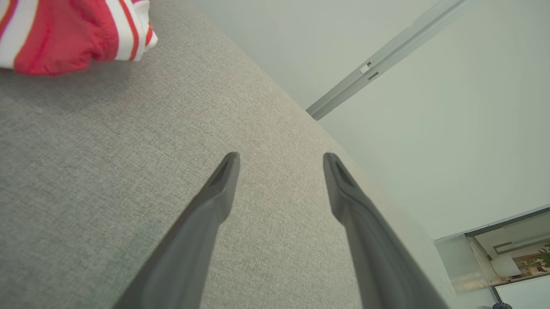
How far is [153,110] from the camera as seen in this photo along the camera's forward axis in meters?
0.172

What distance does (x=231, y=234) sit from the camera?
0.165m

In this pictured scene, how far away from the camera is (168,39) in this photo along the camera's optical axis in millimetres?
230

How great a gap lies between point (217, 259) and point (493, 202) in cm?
117.4

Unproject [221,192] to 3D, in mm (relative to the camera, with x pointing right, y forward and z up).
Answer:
(-21, 83, -17)

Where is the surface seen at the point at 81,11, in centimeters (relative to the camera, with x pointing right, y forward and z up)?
(-9.8, 10.1, 7.0)

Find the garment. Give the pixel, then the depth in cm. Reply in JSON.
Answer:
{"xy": [64, 38], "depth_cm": 10.4}

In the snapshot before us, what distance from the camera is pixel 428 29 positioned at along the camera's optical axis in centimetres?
52.4

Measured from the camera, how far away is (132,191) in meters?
0.135

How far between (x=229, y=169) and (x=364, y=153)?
82.4 cm

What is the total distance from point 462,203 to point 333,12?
93.3 centimetres

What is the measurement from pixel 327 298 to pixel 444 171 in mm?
846

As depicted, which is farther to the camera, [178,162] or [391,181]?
[391,181]

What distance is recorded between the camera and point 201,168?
175mm

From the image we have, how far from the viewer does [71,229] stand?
0.107 metres

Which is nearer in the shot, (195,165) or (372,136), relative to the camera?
(195,165)

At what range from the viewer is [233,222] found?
6.72 inches

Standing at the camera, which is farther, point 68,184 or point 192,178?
point 192,178
